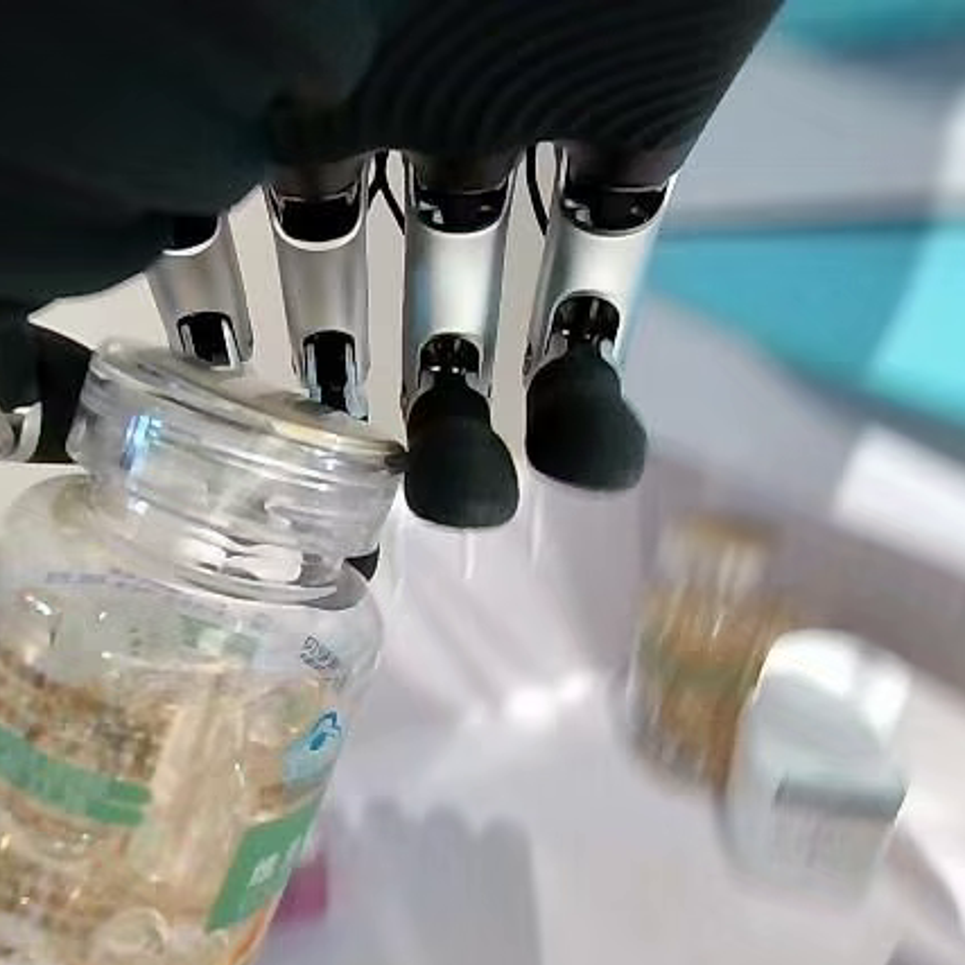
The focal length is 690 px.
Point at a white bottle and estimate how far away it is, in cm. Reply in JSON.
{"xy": [819, 785], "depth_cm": 20.8}
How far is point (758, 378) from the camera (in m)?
0.224
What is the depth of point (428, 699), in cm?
26.7
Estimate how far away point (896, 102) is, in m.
0.166
